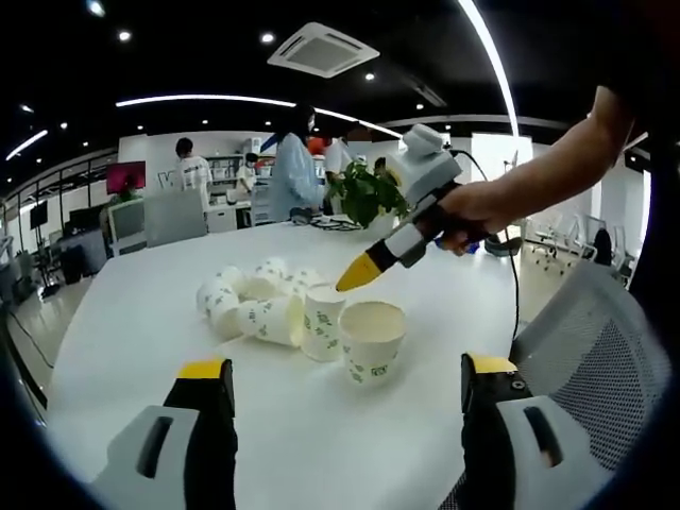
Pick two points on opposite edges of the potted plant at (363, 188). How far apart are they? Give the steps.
True size: about 26.9 cm
Edges: (346, 171), (394, 219)
Size in the image = sqrt((394 - 346)^2 + (219 - 171)^2) = 68 px
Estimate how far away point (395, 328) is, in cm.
20.8
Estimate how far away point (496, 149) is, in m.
4.241
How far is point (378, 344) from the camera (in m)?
0.190
